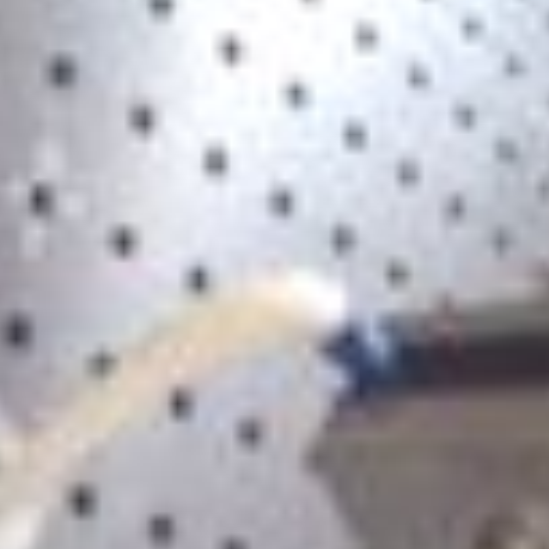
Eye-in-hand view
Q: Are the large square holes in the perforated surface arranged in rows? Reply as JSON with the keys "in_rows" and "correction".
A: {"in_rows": true, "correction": "The holes are small and look round, not large and square."}
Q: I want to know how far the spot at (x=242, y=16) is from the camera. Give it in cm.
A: Approximately 31.1 cm
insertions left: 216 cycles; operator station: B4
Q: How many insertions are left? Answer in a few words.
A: 216 cycles
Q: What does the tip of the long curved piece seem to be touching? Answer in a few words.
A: A grey-brown, metal-looking part
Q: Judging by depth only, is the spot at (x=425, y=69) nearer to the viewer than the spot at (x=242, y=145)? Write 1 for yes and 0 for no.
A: 0
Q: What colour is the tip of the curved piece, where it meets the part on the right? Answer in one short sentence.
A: The tip is blue.
